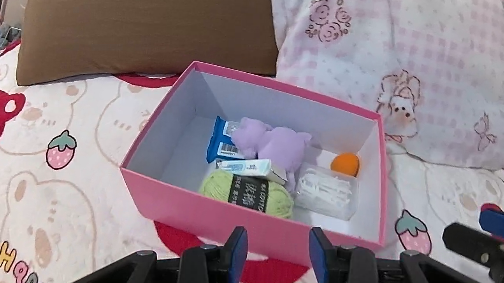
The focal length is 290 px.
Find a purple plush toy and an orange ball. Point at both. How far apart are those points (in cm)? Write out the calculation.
Purple plush toy: at (255, 139), depth ≈ 39.2 cm
Orange ball: at (346, 163), depth ≈ 42.9 cm
Offset in the image plane ≈ 13.7 cm
Depth offset = 42.9 - 39.2 = 3.7 cm
Total distance = √(offset in the image plane² + depth offset²) = √(13.7² + 3.7²) = 14.2 cm
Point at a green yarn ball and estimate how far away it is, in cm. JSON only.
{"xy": [216, 184], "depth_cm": 32.0}
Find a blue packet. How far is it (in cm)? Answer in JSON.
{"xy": [221, 148], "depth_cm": 40.6}
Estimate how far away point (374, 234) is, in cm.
29.9
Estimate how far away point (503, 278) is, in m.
0.096
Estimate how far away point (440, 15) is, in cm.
38.9
